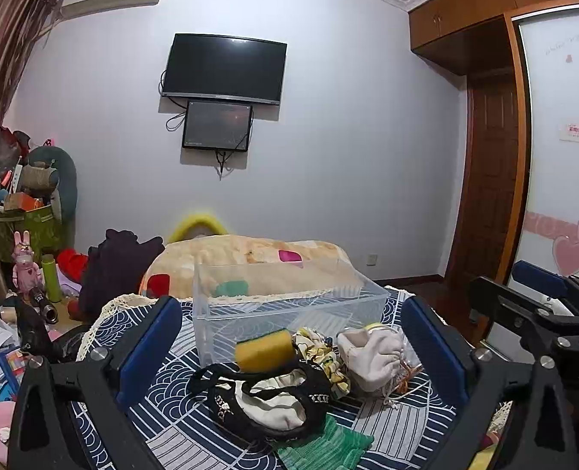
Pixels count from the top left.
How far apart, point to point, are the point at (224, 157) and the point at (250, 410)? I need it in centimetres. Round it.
153
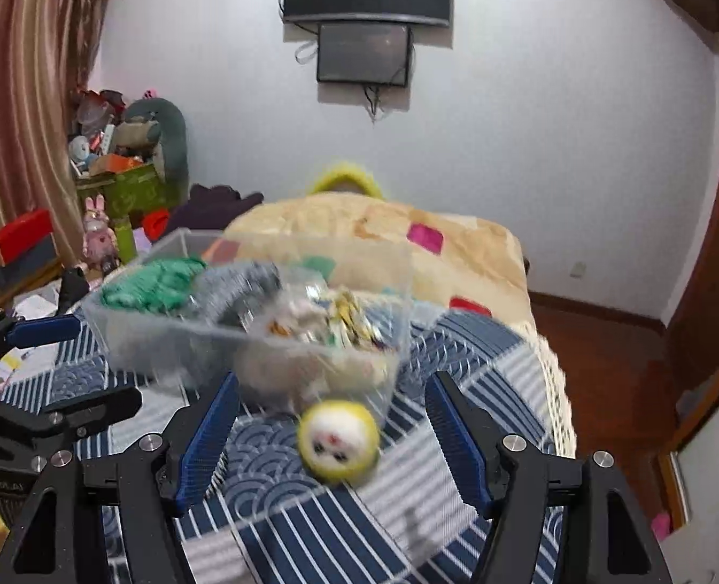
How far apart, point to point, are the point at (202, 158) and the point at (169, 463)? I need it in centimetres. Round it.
186
